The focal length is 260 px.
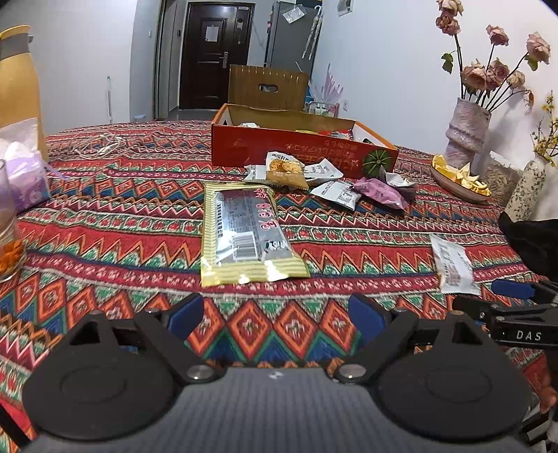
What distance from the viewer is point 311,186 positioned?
37.3cm

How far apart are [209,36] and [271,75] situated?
3.600m

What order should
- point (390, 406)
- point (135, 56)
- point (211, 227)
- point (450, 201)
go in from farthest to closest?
point (135, 56) > point (450, 201) > point (211, 227) > point (390, 406)

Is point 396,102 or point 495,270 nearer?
point 495,270

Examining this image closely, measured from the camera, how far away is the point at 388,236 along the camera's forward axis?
0.992 ft

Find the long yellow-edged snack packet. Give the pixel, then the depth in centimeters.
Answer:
(246,235), 24.7 centimeters

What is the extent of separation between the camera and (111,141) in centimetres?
45.9

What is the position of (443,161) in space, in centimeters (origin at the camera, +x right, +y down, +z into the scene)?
(41.4, -17.6, 53.6)

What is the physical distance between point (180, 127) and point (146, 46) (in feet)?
8.902

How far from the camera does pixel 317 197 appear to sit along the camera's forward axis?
35.7 centimetres

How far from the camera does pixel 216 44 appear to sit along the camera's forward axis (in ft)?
11.478

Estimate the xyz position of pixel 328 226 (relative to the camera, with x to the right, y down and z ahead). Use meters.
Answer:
(0.060, -0.007, 0.303)

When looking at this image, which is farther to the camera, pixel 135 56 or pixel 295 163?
pixel 135 56

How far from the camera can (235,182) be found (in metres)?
0.360

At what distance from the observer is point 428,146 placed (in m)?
0.948

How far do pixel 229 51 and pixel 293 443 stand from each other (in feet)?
15.797

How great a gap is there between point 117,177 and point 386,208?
40.6 cm

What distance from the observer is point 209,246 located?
237 mm
